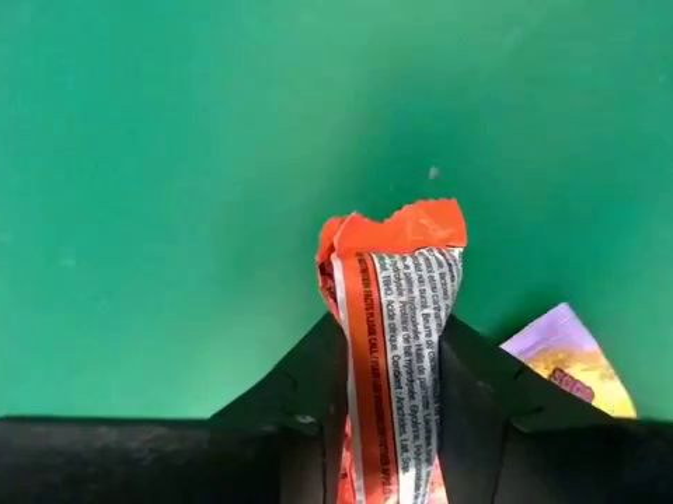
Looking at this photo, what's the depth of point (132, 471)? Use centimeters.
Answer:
Depth: 3.6 centimeters.
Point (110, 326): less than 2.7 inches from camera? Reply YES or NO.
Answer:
NO
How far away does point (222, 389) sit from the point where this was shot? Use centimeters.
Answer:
I'd estimate 13.4 centimeters.
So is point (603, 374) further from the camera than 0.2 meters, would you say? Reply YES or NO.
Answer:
NO
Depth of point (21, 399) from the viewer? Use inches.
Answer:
About 5.6 inches from the camera.
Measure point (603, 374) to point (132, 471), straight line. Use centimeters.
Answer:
I get 11.1 centimeters.
